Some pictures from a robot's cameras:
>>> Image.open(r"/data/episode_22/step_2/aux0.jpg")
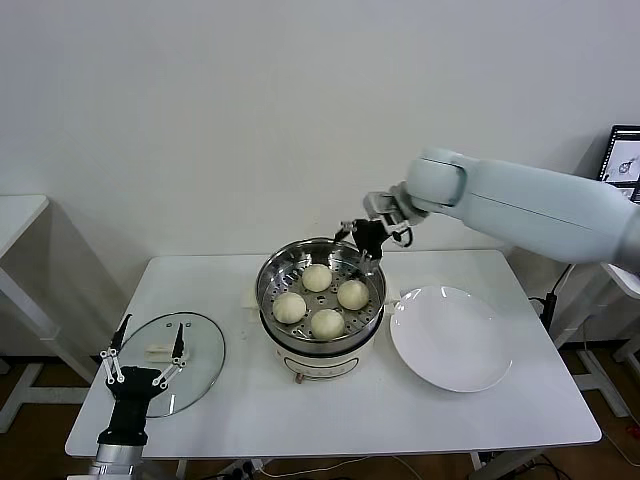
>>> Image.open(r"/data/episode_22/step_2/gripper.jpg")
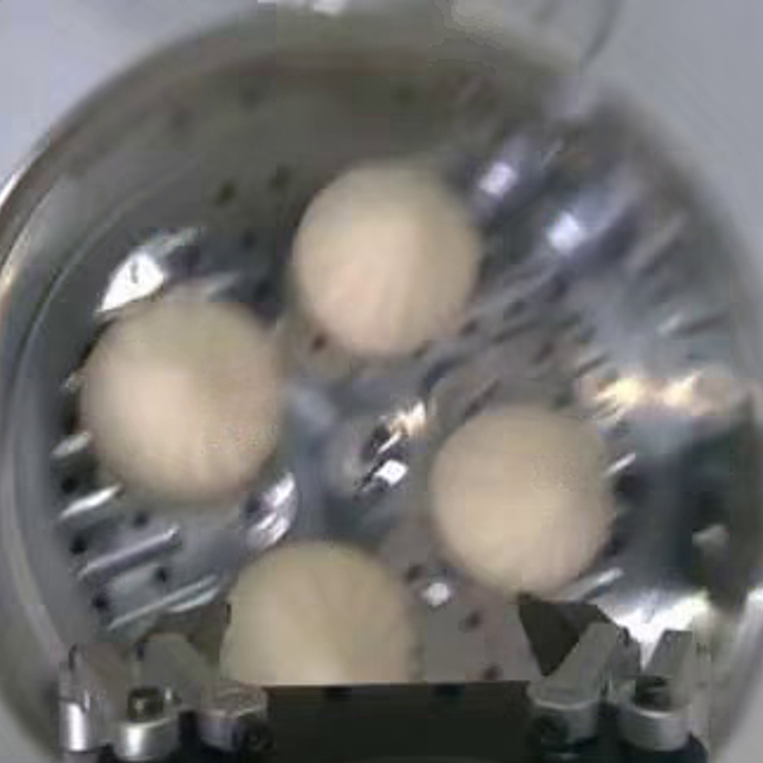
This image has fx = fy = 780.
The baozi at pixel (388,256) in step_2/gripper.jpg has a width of 74 mm.
